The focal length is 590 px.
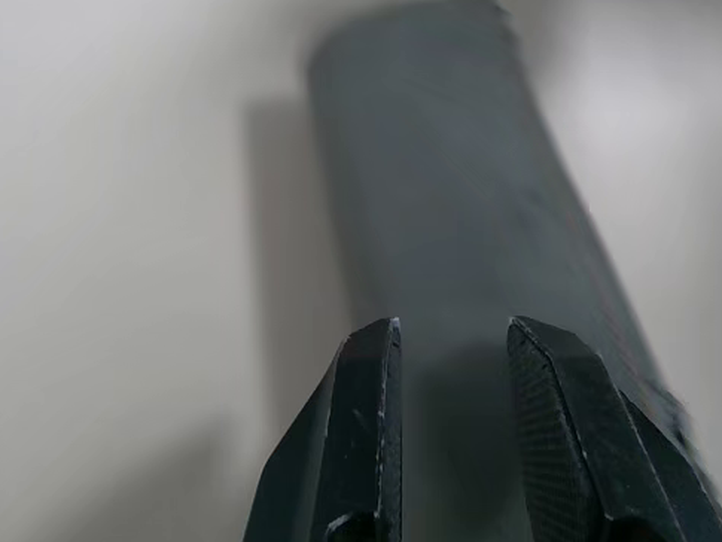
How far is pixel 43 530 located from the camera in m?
0.115

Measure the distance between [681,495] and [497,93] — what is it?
0.365ft

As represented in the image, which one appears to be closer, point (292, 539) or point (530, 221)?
point (292, 539)

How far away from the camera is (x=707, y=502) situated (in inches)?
2.33

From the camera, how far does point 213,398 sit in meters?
0.134

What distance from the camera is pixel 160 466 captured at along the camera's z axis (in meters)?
0.125

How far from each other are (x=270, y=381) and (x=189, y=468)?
0.081 feet

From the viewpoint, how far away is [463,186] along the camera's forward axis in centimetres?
13.3

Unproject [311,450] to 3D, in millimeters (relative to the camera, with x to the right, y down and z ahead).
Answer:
(-6, 21, 68)

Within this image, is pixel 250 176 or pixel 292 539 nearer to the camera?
pixel 292 539

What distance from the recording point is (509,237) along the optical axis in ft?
0.408

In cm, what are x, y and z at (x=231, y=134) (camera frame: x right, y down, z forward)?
(-3.6, -3.8, 16.9)

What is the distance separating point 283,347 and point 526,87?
9.1 centimetres

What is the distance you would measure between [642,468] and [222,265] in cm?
11.3

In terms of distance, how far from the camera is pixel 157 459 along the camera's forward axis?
0.412 ft

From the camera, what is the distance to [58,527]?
0.381 ft

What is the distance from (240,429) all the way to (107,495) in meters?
0.029

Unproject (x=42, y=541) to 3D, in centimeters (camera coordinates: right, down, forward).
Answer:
(-6.1, 5.2, 11.4)

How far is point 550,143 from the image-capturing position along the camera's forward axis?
0.148m

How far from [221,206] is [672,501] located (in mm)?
128

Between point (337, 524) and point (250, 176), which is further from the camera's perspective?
point (250, 176)
